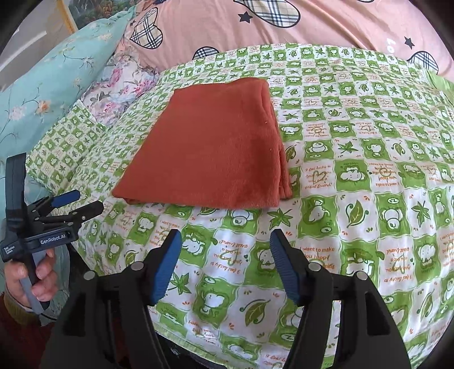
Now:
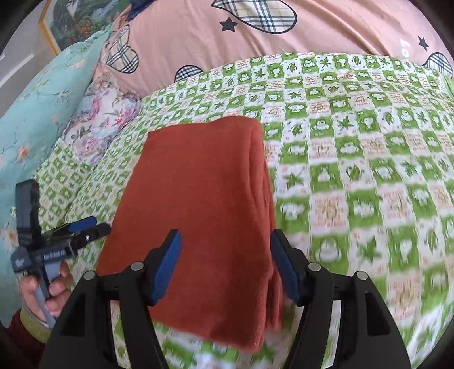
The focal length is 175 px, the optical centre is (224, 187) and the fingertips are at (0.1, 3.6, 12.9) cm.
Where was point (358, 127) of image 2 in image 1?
[340, 91]
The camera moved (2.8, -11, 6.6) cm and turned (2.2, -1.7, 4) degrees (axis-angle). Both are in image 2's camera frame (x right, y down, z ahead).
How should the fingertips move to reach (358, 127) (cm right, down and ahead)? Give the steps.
Match in image 1: (340, 91)
Lens distortion: too large to triangulate
Depth ≈ 19.3 cm
Right of the camera ≈ 19.9 cm
Down from the camera ≈ -9.0 cm
From the fingertips = (right, down, depth) - fingertips = (19.9, -9.0, 19.3) - (0.1, 3.6, 12.9) = (19.8, -12.6, 6.4) cm
Between the fingers? no
